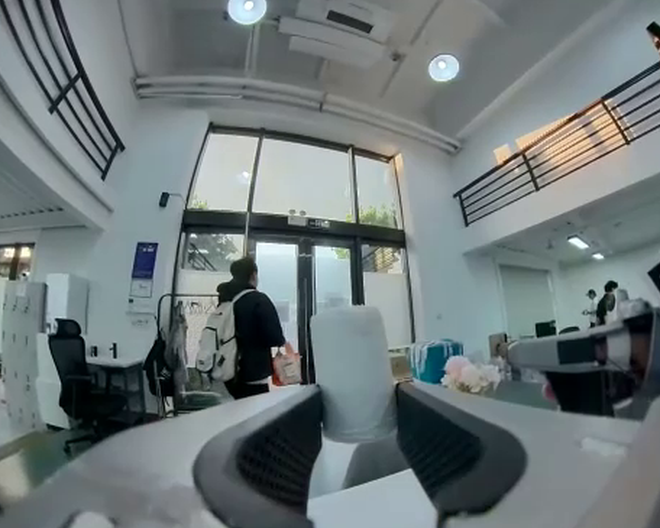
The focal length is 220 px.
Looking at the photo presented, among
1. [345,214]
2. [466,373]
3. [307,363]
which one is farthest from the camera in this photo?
[345,214]

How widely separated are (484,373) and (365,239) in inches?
118.19

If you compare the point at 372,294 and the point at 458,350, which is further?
the point at 372,294

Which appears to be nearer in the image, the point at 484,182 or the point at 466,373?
the point at 466,373

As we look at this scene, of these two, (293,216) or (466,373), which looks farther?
(293,216)

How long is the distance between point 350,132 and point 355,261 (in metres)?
2.203

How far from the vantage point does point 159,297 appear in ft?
6.998

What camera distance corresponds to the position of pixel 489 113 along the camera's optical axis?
2852mm

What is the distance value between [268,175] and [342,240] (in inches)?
58.38

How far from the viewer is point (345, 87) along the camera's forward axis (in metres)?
3.550

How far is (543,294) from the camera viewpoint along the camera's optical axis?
157.19 inches

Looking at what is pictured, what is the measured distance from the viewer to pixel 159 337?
6.477 feet

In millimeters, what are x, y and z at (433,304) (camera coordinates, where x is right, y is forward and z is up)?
(1571, 3063, -615)

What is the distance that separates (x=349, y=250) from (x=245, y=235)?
4.812ft

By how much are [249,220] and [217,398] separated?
90.05 inches

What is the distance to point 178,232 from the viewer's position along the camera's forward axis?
253.5 cm

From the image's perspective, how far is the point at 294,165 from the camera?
10.858ft

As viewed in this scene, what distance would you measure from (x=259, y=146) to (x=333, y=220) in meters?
1.696

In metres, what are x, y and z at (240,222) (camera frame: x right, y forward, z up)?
(-1.185, 2.817, 0.560)

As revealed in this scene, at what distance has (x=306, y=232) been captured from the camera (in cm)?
304.0

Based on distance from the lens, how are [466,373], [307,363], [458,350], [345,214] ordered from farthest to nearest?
[345,214] → [307,363] → [458,350] → [466,373]

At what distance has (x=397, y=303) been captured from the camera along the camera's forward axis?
10.573 feet

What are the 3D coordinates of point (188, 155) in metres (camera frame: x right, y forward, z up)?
(-1.949, 2.613, 1.491)
